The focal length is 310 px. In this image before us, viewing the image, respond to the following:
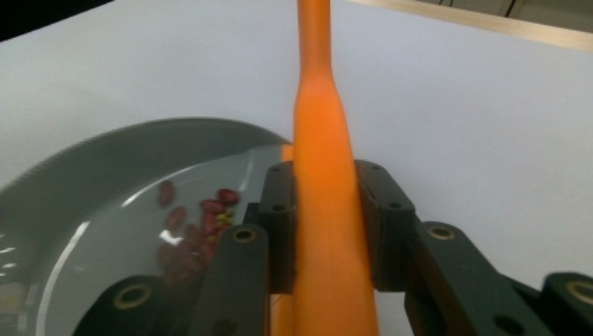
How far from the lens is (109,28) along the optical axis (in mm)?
349

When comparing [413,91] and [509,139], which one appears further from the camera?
[413,91]

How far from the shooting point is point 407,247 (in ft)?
0.242

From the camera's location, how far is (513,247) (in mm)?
158

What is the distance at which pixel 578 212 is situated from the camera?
0.171 m

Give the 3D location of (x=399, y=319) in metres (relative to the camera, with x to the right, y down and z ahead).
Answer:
(0.045, 0.066, 0.130)

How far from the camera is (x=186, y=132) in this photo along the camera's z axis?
0.635 ft

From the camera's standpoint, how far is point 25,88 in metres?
0.270

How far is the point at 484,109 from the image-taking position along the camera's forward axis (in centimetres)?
23.3

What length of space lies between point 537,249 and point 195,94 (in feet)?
0.840

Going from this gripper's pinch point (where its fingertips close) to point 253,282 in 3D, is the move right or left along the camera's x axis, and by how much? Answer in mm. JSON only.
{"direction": "left", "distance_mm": 17}

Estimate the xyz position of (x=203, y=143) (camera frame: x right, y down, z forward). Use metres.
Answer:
(-0.060, -0.016, 0.198)

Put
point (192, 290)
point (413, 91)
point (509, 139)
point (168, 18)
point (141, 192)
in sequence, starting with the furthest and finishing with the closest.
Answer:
point (168, 18) → point (413, 91) → point (509, 139) → point (141, 192) → point (192, 290)

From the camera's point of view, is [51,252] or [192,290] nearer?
[192,290]

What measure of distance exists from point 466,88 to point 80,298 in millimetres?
298

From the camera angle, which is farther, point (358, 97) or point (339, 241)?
point (358, 97)

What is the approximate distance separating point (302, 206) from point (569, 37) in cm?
43.2

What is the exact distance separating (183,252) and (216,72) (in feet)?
0.588

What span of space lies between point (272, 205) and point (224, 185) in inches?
4.56

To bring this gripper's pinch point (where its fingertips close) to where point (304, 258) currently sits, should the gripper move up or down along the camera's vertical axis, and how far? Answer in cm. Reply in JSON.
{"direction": "down", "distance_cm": 1.7}

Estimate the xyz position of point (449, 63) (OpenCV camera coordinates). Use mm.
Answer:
(141, -95, 277)

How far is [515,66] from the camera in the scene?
0.272m

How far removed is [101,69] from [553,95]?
39.7 centimetres

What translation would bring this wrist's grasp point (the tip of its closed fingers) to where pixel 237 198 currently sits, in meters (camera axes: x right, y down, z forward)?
(-0.044, 0.012, 0.070)

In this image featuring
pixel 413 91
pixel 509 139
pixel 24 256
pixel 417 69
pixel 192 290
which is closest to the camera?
pixel 192 290

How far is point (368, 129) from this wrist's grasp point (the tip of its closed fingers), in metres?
0.123

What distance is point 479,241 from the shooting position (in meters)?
0.161
